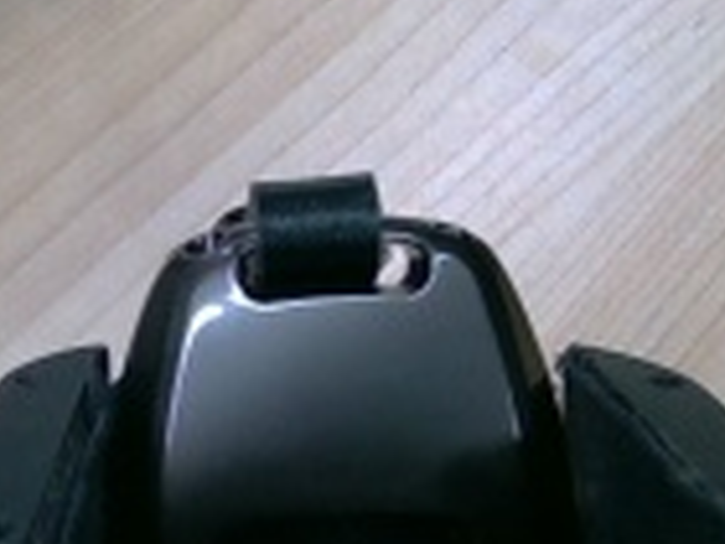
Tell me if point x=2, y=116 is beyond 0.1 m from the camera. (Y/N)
Y
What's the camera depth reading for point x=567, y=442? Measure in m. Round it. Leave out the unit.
0.10
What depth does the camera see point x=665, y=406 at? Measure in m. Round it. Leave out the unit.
0.09
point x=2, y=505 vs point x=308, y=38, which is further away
point x=308, y=38
